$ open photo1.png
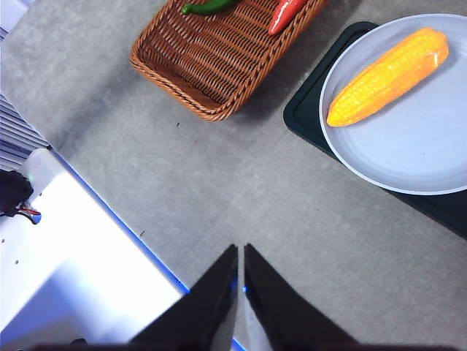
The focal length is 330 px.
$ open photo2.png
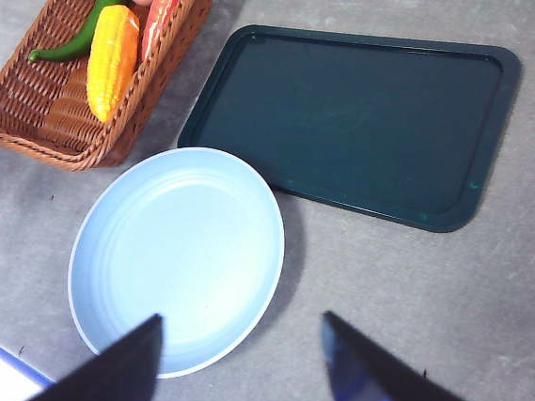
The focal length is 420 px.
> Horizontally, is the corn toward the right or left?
left
